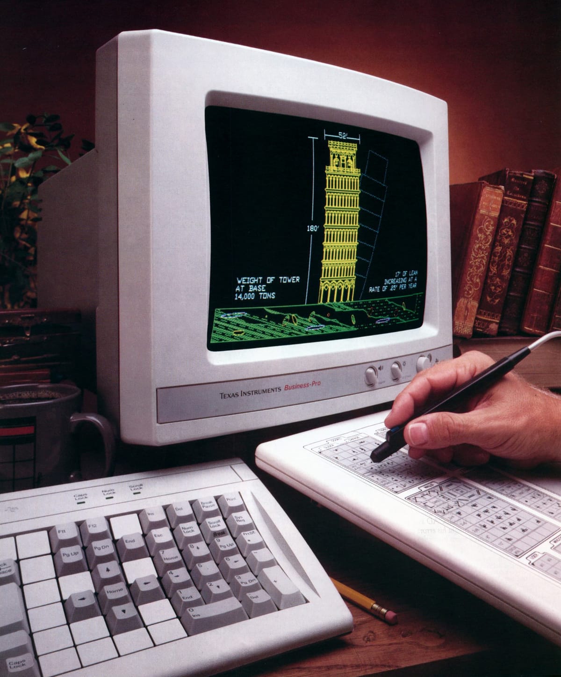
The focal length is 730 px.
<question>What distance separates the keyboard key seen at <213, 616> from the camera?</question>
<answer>about 45.5 centimetres</answer>
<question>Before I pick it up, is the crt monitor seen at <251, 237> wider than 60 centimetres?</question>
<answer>no</answer>
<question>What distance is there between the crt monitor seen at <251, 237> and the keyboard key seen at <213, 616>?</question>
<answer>about 31.6 centimetres</answer>
